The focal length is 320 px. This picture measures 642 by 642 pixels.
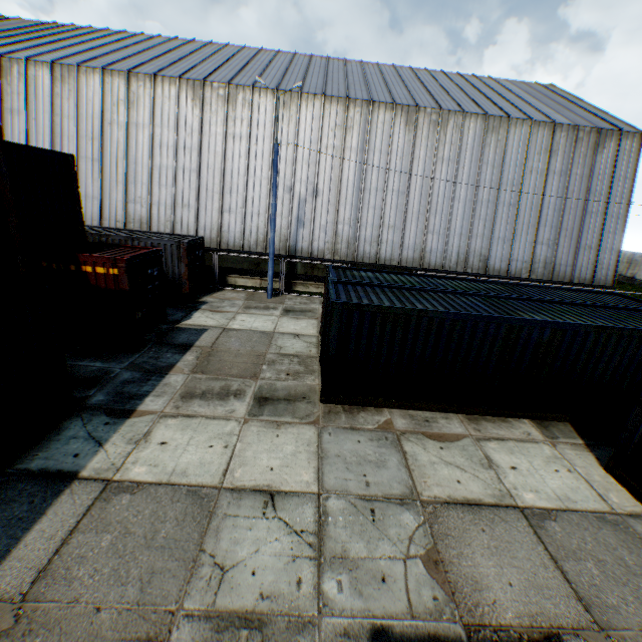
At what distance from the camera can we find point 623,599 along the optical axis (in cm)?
496

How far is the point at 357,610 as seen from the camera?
4.48 metres

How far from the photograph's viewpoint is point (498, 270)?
21047 millimetres

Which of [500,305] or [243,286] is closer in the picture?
[500,305]

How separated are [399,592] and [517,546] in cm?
242

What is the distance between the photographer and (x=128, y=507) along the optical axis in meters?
5.58

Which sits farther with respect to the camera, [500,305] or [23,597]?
[500,305]

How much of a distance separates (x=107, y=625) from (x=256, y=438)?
3.78 meters

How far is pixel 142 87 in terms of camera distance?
1903 centimetres

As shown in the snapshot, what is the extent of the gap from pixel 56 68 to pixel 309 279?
19.1m

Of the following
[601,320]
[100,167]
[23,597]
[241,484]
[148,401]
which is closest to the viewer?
[23,597]

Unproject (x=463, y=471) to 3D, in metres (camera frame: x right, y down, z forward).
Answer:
(3.18, 3.35, 7.13)

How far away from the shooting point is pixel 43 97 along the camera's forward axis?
18922mm

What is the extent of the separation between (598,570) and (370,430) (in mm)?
4579

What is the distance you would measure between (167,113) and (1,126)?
54.6ft

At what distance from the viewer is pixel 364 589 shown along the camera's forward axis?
473 cm

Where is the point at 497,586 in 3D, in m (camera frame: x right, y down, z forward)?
(2.72, 4.10, 4.96)

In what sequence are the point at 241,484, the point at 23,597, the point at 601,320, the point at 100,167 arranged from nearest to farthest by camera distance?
1. the point at 23,597
2. the point at 241,484
3. the point at 601,320
4. the point at 100,167

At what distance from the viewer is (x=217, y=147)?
64.2ft

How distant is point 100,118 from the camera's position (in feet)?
62.5

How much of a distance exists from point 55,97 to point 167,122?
653cm

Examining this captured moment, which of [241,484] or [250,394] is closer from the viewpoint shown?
[241,484]

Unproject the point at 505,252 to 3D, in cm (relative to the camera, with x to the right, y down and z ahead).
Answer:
(1200, -448, 2092)
